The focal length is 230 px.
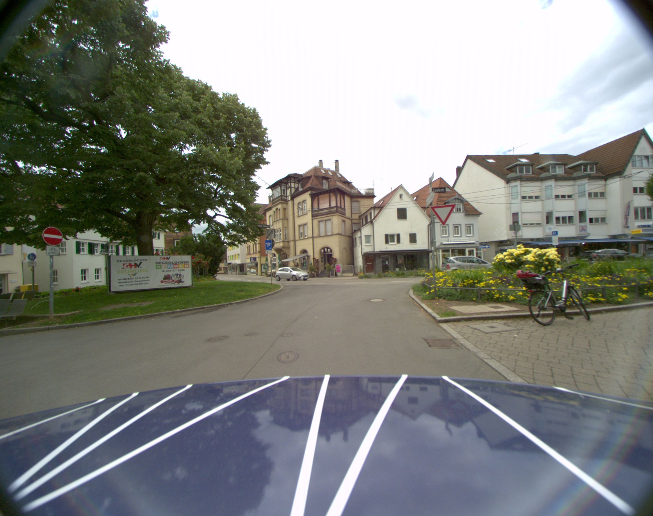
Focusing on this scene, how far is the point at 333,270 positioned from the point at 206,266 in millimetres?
15038

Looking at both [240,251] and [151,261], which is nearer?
[151,261]

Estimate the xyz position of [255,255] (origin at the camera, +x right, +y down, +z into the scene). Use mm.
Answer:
(-15692, -1190, 49663)

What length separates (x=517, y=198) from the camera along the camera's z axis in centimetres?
2590

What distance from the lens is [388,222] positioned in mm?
26018

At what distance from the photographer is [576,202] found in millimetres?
26894

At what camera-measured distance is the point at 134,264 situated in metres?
11.7

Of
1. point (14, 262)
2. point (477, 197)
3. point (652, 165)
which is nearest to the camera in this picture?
point (652, 165)

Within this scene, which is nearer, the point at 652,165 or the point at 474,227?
the point at 652,165

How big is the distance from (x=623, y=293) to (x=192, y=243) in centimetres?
3173

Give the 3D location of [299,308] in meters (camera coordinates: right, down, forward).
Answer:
(-1.03, 1.73, 8.28)

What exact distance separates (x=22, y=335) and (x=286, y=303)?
747 cm

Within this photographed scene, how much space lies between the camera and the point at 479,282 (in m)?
7.39

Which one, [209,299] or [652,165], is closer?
[209,299]

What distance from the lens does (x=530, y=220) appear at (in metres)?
26.6

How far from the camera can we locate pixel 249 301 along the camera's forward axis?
10076 millimetres

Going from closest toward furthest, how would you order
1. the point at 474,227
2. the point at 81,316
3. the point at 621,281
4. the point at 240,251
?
the point at 621,281
the point at 81,316
the point at 474,227
the point at 240,251

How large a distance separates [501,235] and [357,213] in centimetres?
1771

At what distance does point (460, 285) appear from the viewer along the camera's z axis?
7.47 m

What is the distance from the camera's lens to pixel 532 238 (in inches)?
1047

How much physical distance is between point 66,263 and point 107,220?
12.8m

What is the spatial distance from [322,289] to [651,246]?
37.2 m

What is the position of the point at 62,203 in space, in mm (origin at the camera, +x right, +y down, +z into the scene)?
(-9943, -2119, 8592)
